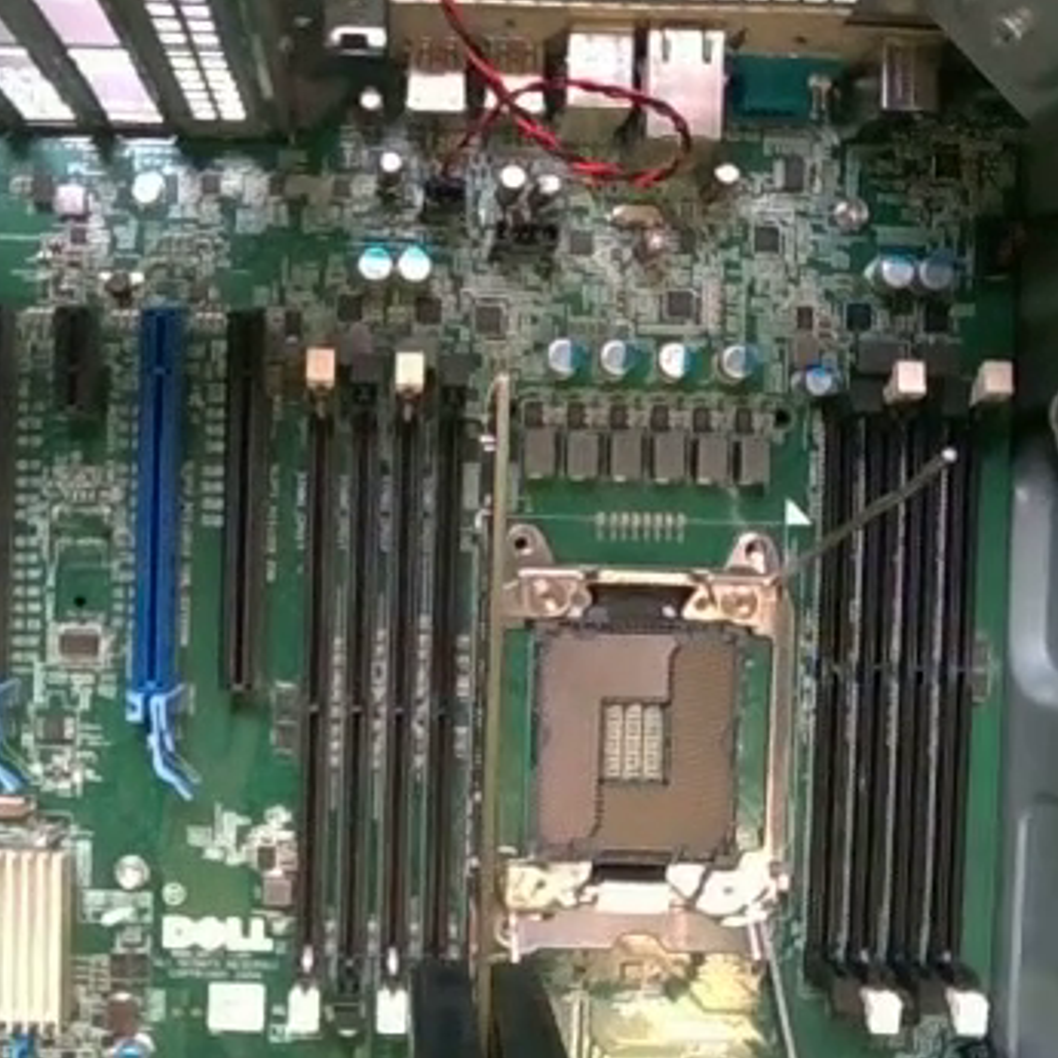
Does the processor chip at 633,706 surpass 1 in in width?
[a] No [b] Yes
b

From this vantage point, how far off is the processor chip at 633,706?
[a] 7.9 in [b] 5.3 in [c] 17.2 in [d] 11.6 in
d

